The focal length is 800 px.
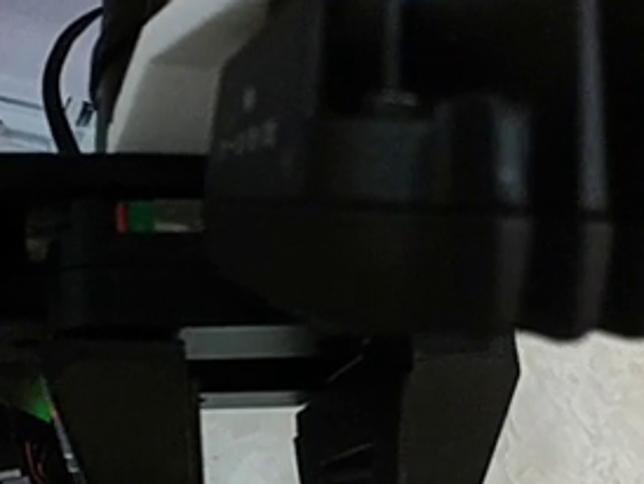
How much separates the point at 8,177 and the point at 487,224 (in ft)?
0.289

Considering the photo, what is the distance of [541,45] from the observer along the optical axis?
0.140ft

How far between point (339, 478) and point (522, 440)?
0.356 metres

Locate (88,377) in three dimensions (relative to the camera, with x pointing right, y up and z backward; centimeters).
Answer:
(-3.2, -1.8, -10.4)

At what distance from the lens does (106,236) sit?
0.356 feet

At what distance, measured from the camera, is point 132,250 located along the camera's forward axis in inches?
4.28

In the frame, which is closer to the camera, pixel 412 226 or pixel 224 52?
pixel 412 226

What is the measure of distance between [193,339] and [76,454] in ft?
0.077

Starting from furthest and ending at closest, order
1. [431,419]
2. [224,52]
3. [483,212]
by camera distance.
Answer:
1. [431,419]
2. [224,52]
3. [483,212]

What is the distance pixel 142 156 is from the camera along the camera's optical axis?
4.46 inches

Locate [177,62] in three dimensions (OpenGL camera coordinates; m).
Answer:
(-0.016, 0.020, -0.089)

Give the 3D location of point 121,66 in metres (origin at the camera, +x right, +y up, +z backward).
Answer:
(-0.036, 0.032, -0.141)

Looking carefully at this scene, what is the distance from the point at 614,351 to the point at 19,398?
0.418 meters

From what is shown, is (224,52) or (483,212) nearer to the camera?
(483,212)

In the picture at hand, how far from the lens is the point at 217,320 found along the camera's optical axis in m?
0.109

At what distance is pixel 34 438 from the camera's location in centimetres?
35.1

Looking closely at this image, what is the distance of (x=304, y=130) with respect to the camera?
0.165ft

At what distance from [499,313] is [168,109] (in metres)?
0.071

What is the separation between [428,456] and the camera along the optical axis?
0.117 metres

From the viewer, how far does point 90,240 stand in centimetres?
10.8

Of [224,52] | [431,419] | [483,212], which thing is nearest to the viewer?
[483,212]
